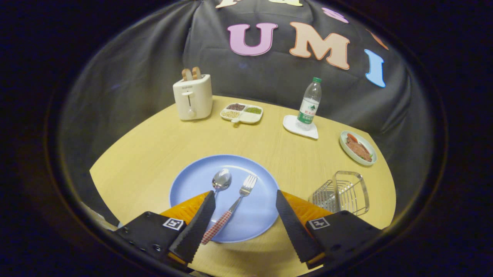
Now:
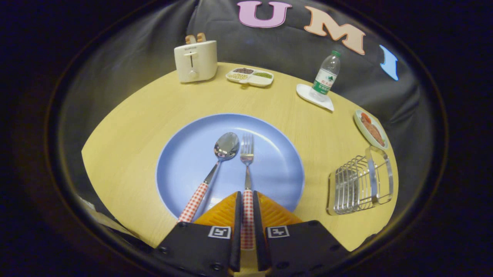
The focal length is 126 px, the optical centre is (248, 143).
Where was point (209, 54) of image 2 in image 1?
[204, 92]
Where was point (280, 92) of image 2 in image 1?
[268, 128]
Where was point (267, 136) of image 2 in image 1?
[253, 171]
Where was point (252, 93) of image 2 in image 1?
[243, 131]
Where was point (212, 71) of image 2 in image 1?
[207, 109]
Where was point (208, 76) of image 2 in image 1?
[205, 114]
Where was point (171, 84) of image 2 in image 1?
[172, 120]
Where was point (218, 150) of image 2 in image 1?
[215, 183]
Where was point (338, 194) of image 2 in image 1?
hidden
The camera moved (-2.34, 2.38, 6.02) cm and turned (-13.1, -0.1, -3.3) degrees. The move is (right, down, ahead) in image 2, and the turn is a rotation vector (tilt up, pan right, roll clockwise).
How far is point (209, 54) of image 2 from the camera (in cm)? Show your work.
In image 1: (204, 92)
Lens distortion: too large to triangulate
Depth by eye ≈ 27.0 cm
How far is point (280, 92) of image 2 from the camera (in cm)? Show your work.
In image 1: (268, 128)
Lens distortion: too large to triangulate
Depth by eye ≈ 35.4 cm
